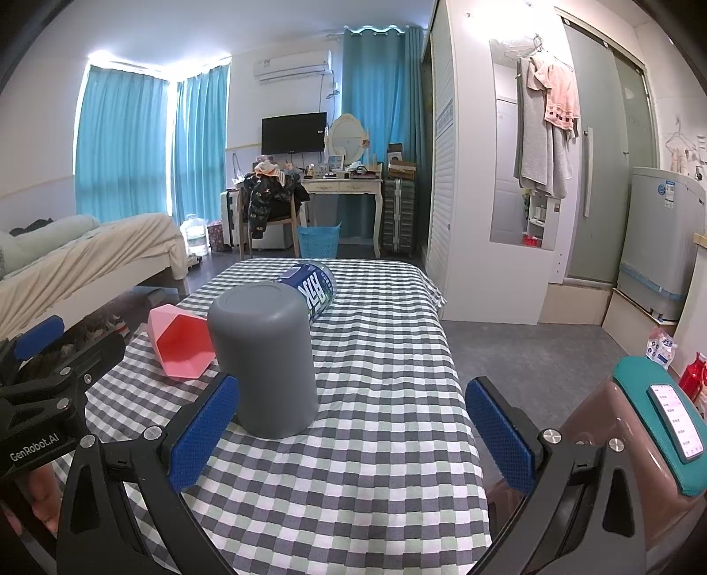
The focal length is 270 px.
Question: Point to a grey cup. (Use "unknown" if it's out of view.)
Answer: (265, 362)

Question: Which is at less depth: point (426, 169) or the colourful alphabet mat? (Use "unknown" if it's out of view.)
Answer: unknown

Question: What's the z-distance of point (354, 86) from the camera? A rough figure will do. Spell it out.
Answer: two hundred twenty centimetres

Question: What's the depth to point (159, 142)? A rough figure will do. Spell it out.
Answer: two hundred forty-six centimetres

